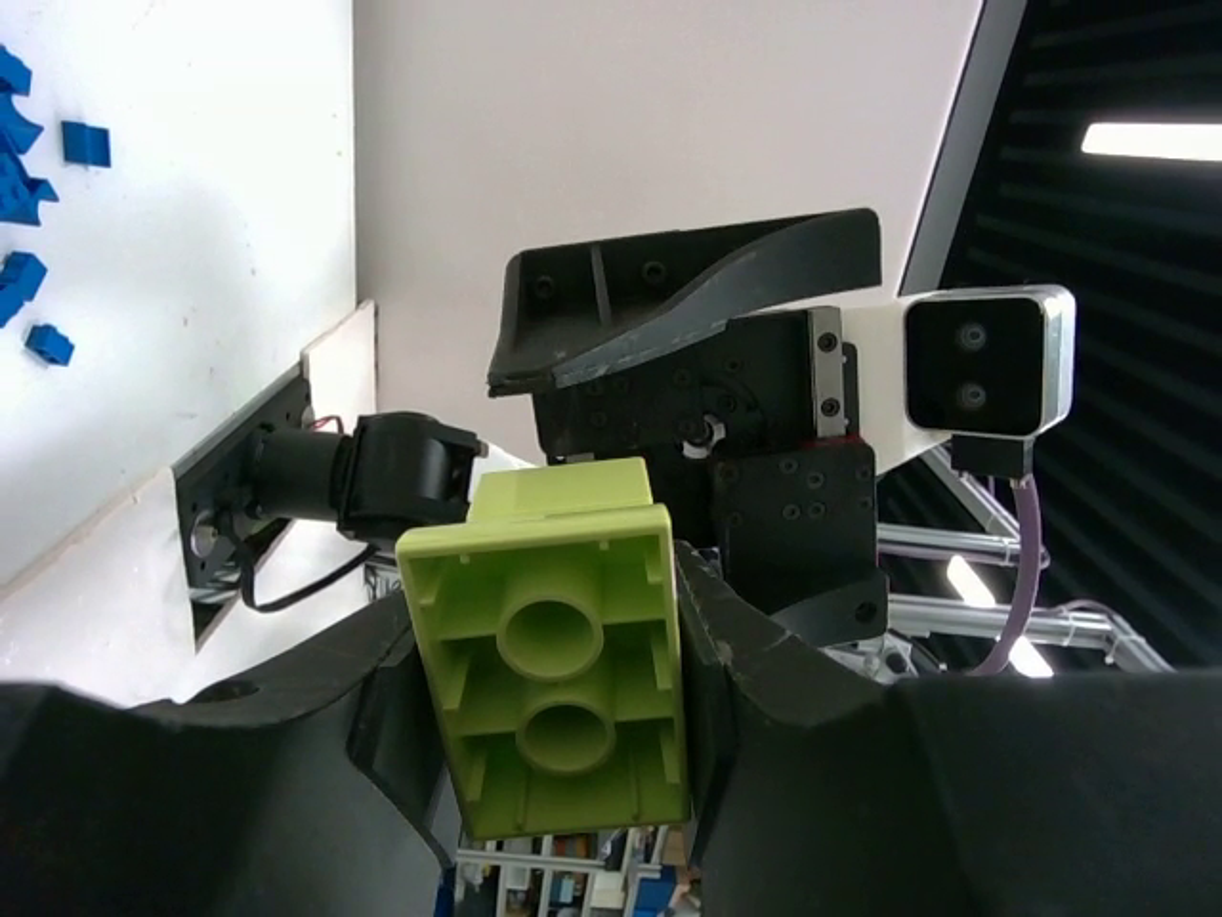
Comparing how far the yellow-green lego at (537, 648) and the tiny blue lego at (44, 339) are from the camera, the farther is the tiny blue lego.
